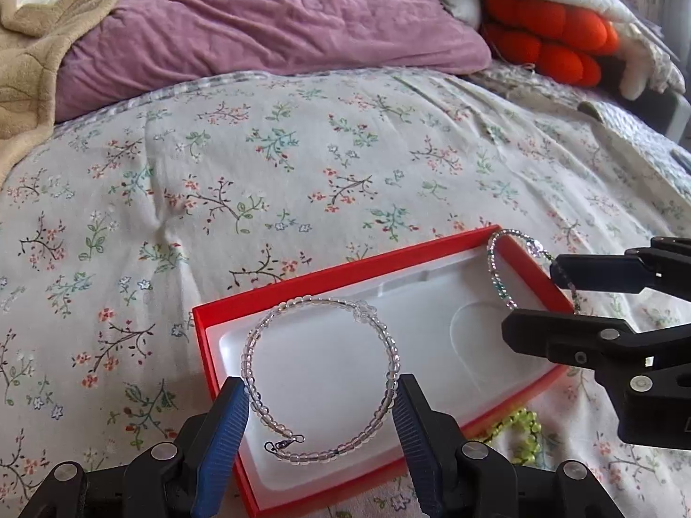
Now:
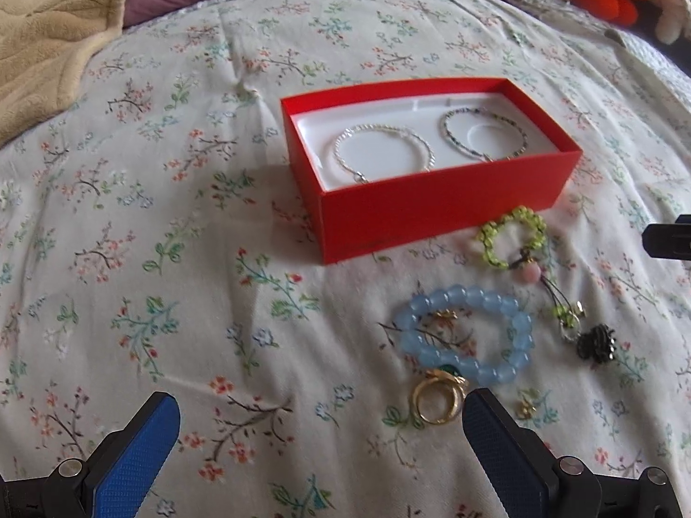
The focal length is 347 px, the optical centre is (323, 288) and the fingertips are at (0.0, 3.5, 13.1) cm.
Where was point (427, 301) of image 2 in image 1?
out of view
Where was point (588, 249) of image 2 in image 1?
[587, 437]
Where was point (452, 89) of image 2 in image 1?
[428, 256]
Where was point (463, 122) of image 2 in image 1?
[445, 307]
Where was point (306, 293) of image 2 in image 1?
out of view
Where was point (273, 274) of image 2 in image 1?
out of view
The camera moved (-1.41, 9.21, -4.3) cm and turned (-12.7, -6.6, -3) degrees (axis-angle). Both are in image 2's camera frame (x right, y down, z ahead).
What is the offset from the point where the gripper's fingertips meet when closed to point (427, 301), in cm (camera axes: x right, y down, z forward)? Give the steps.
In image 1: out of view, so can't triangulate
Estimated depth ≈ 18.2 cm
Right of the camera ≈ 5.7 cm
Down from the camera ≈ 0.7 cm
From the fingertips = (right, down, depth) − fingertips = (5.7, 0.7, 18.2) − (0.0, 3.5, 13.1) = (5.7, -2.8, 5.1) cm
If I closed now, would that point be between the fingertips? no
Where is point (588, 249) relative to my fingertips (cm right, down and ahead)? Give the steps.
In image 1: (587, 437)
Lens distortion: too large to triangulate
Estimated depth ≈ 19.0 cm
Right of the camera ≈ 18.6 cm
Down from the camera ≈ -2.8 cm
From the fingertips = (right, down, depth) − fingertips = (18.6, -2.8, 19.0) − (0.0, 3.5, 13.1) = (18.6, -6.3, 5.9) cm
If I closed now, would that point be between the fingertips? no
